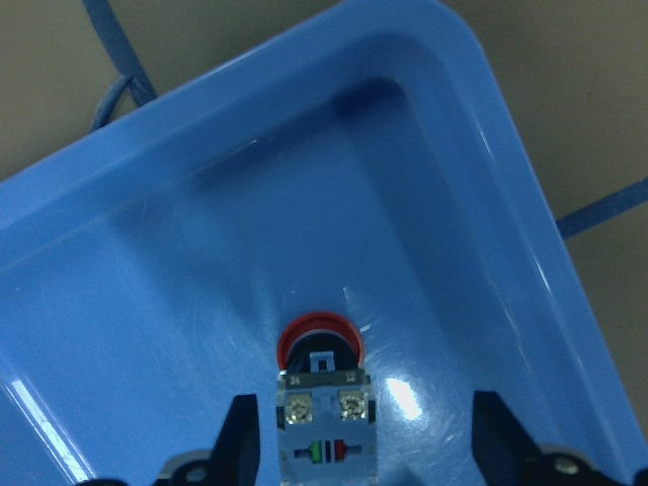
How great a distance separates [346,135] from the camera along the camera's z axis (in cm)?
19.5

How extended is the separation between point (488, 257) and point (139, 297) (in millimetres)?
152

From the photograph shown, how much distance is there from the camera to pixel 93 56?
18.8 centimetres

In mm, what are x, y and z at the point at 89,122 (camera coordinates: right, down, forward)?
(-97, -50, 192)

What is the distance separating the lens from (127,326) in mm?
205

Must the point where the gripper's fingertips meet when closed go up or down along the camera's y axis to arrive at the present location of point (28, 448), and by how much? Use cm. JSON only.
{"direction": "down", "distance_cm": 3.3}

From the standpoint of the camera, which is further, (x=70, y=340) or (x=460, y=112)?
(x=70, y=340)

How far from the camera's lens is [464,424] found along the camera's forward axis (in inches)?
8.67

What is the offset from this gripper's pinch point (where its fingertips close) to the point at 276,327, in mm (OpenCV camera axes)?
(-35, -21, 48)

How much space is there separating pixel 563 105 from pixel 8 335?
0.850 feet

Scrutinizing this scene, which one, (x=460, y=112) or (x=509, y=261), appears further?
(x=509, y=261)

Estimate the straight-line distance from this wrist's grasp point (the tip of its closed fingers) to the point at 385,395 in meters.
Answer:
0.059

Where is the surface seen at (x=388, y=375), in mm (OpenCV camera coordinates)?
(28, 59, 214)

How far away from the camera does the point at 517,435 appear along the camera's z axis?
0.119 m

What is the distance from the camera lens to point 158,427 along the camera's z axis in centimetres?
21.4

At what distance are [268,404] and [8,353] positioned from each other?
0.116 m

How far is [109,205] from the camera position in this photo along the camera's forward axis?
0.626 ft

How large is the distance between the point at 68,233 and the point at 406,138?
14.6cm

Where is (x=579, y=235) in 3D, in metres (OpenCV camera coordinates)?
(0.114, -0.004, 0.211)

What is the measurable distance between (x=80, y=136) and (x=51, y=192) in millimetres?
37

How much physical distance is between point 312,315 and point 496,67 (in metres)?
0.131

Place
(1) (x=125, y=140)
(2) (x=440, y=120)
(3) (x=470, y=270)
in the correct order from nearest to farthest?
(1) (x=125, y=140) < (2) (x=440, y=120) < (3) (x=470, y=270)

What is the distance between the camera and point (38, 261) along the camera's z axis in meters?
0.198

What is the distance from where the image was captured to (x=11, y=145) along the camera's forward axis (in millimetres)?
192

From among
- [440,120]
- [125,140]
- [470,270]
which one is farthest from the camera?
[470,270]

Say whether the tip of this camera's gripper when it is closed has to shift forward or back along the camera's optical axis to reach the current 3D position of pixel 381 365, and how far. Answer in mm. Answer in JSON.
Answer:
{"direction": "forward", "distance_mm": 53}
